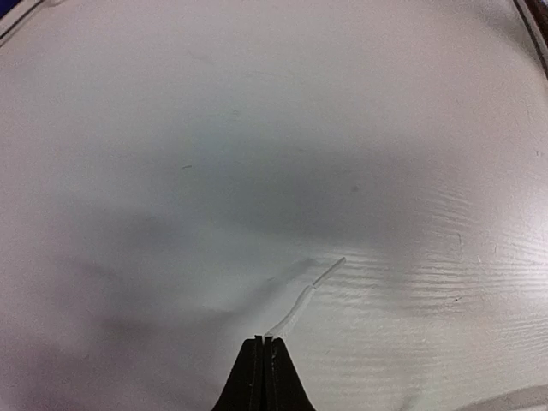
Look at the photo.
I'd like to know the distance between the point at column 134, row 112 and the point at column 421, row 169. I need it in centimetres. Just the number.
16.9
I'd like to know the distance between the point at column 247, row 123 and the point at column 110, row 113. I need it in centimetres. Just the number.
8.4
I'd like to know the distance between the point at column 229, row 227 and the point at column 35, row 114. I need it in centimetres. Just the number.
16.0
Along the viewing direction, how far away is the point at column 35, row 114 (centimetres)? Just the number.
15.2
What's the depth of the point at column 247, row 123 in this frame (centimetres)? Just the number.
15.3
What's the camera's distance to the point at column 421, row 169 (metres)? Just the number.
0.151
